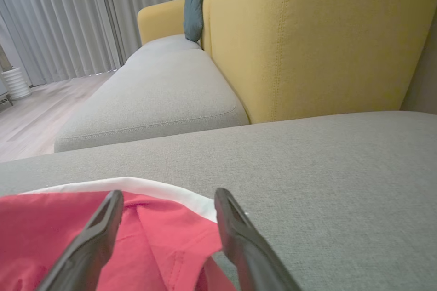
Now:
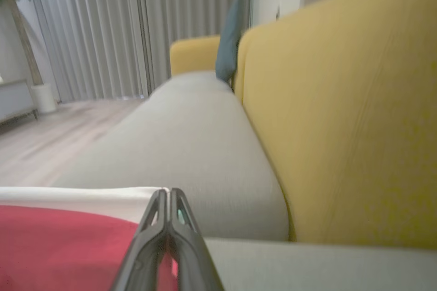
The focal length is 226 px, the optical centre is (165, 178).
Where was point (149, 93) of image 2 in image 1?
[122, 64]
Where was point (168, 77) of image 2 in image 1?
[139, 47]
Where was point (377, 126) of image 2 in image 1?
[291, 30]
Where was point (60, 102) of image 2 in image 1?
[32, 86]
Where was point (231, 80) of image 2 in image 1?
[199, 40]
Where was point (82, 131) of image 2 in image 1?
[62, 108]
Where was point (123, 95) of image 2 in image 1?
[96, 72]
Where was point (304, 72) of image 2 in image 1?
[248, 6]
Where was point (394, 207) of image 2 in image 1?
[312, 90]
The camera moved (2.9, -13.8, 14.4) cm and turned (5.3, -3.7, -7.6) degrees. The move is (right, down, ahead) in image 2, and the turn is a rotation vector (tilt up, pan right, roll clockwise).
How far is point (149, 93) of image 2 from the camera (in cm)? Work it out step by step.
In image 1: (122, 64)
Lens distortion: small
Corrected for the turn = (122, 64) rotated by (-5.3, 3.7, 7.6) degrees = (152, 86)
Shift in y = 86 - 93 = -7 px, too small to triangulate
Estimated depth ≈ 351.1 cm
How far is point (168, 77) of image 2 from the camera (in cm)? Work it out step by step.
In image 1: (139, 47)
Lens distortion: small
Corrected for the turn = (139, 47) rotated by (-5.3, 3.7, 7.6) degrees = (170, 73)
Shift in y = 73 - 77 = -4 px, too small to triangulate
Estimated depth ≈ 341.2 cm
